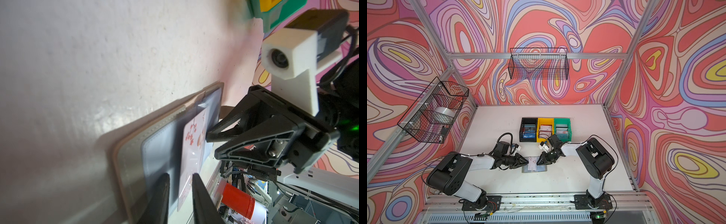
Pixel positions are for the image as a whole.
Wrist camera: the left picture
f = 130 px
- What do the fingertips have to move, sideways, up/down and forward/back, to reach the card at x=192, y=147?
- Right 1.2cm, up 0.7cm, forward 2.8cm
